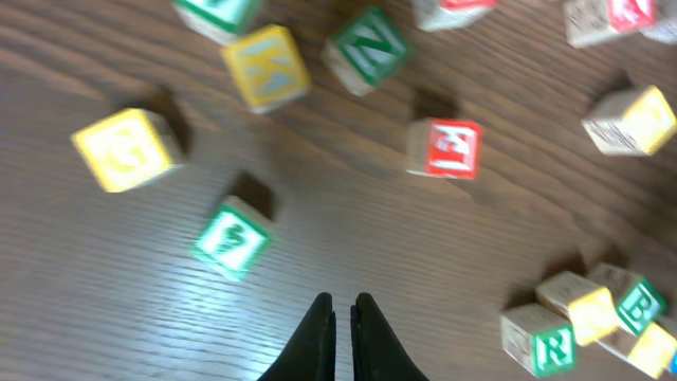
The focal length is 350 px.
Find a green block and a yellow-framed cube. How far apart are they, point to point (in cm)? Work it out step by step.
Green block: at (370, 42), depth: about 17.0 cm
Yellow-framed cube: at (128, 147), depth: about 15.5 cm
Offset across the image: about 12.3 cm
Depth offset = 17.0 - 15.5 = 1.5 cm
Distance = sqrt(offset across the image^2 + depth offset^2) = sqrt(12.3^2 + 1.5^2) = 12.4 cm
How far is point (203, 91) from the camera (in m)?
0.186
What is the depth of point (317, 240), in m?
0.207
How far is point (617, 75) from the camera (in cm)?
23.4
